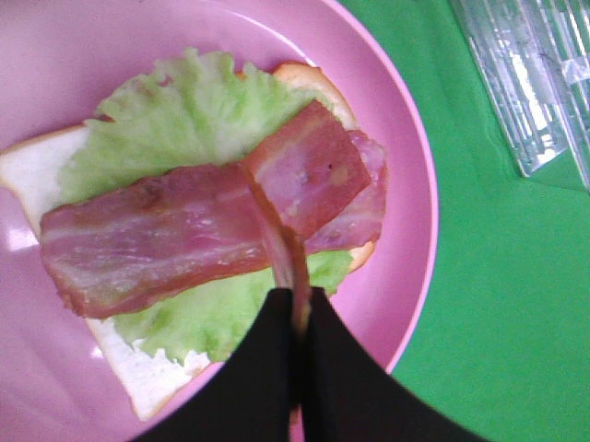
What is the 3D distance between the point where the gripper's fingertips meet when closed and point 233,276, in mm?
58

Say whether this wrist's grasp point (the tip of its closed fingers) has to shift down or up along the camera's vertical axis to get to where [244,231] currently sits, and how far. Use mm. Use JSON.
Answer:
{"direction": "up", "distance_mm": 20}

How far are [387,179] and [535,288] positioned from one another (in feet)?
0.48

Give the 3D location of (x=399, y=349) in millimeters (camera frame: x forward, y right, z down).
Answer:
(202, 47, 66)

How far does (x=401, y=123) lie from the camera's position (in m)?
0.20

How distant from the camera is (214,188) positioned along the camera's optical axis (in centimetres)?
16.5

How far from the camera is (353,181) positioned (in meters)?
0.18

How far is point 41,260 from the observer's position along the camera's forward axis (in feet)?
0.57

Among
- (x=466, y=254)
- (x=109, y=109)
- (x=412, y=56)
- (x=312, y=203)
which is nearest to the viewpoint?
(x=109, y=109)

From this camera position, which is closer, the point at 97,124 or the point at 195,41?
the point at 97,124

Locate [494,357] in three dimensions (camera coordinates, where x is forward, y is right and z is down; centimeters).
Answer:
(26.9, 11.8, 9.2)

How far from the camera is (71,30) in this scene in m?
0.17

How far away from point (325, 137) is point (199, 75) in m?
0.05

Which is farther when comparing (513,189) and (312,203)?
(513,189)

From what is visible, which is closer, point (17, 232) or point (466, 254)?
point (17, 232)

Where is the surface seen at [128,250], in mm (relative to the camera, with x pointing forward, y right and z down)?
(154, -56, 17)

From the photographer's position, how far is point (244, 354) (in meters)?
0.09

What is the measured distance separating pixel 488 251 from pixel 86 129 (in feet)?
0.70

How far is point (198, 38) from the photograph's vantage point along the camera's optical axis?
0.605 ft

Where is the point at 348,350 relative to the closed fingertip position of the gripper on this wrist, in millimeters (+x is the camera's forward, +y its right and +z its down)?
(-35, 11, -4)

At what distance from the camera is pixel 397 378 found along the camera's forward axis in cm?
24.4

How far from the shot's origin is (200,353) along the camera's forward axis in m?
0.17

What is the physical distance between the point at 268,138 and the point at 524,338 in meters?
0.21

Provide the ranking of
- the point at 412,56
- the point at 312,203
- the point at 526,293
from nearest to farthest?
the point at 312,203
the point at 412,56
the point at 526,293

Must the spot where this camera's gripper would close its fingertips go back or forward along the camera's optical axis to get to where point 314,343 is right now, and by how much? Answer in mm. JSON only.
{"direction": "back", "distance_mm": 32}

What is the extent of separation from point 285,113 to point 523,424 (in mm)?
249

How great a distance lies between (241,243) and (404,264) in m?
0.08
